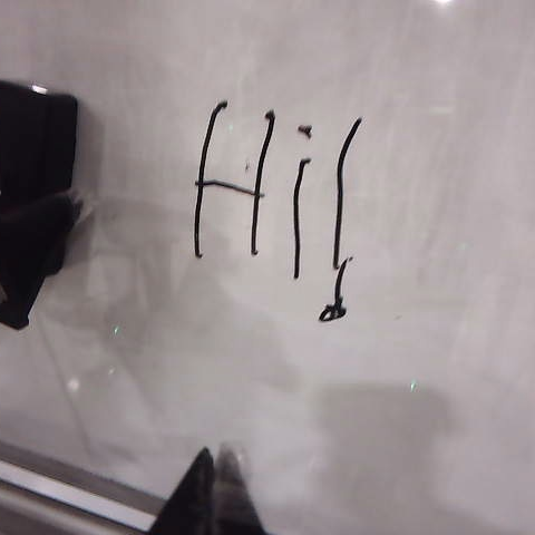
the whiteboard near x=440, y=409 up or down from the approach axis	down
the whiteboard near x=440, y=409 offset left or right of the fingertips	right: 0.117 m
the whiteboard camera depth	0.309 m
